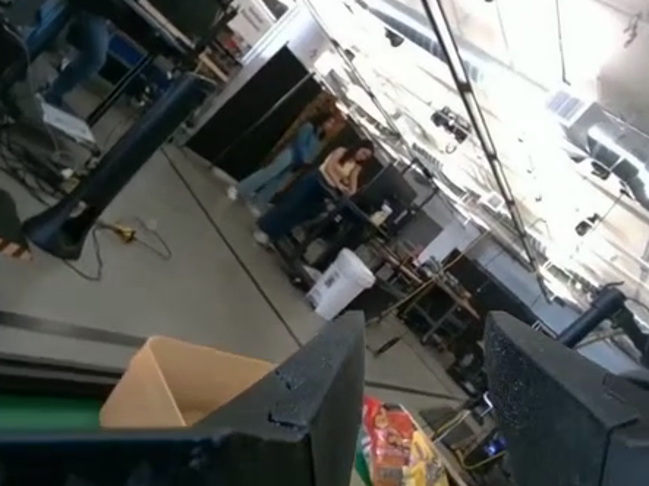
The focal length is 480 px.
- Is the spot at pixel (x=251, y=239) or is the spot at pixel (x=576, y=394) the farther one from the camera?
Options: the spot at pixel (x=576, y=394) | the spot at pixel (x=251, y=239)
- the spot at pixel (x=251, y=239)
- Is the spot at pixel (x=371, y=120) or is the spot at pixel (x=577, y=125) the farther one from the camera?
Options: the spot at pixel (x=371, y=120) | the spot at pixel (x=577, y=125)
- the spot at pixel (x=371, y=120)
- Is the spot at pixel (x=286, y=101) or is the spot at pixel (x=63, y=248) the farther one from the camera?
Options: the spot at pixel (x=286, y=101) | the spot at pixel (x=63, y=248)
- the spot at pixel (x=286, y=101)
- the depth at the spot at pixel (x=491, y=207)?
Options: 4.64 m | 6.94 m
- 4.64 m
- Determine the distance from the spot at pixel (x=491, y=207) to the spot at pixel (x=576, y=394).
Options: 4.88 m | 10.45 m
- 4.88 m
